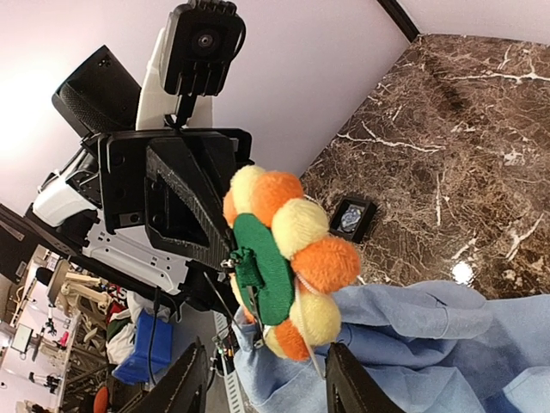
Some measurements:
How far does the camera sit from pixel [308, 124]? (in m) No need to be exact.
0.66 m

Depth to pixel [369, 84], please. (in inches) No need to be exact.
25 in

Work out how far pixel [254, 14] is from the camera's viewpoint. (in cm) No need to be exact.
53 cm

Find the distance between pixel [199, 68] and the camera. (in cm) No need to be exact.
14 cm

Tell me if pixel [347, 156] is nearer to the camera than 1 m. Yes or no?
Yes

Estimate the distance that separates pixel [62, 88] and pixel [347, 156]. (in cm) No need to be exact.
52 cm

